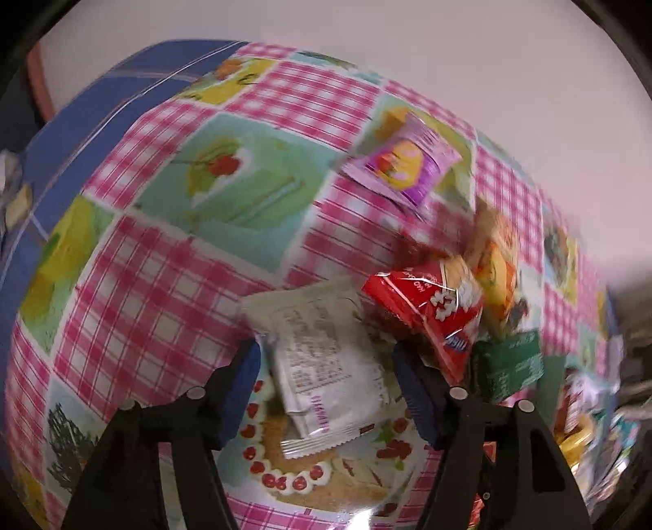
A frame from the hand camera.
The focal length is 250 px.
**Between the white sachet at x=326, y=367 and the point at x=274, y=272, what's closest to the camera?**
the white sachet at x=326, y=367

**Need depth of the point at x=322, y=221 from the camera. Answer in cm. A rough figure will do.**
16 cm

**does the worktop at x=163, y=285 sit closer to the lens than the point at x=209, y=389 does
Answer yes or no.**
no

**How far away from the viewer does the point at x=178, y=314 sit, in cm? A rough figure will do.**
12 cm

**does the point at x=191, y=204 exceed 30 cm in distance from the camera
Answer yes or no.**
no

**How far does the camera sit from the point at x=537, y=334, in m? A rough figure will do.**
0.14 m

